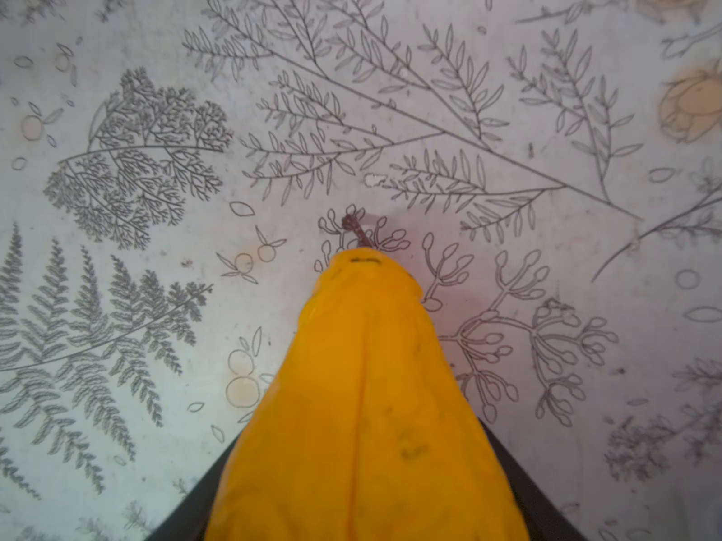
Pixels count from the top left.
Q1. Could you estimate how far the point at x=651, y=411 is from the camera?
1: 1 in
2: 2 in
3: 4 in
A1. 3

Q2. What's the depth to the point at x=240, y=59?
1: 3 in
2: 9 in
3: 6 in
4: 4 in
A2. 4

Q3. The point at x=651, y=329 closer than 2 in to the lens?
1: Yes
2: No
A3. 2

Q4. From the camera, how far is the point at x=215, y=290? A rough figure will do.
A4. 4 in

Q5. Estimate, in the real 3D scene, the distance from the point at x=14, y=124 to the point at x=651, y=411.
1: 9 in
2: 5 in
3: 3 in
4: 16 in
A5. 1

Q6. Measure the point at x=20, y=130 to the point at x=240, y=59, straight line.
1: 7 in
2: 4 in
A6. 2

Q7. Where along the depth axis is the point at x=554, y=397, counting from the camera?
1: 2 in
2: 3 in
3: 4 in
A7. 3

